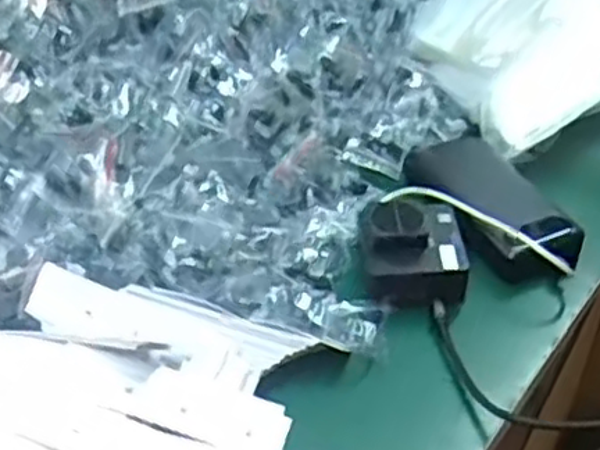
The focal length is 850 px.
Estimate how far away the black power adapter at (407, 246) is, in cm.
61.4
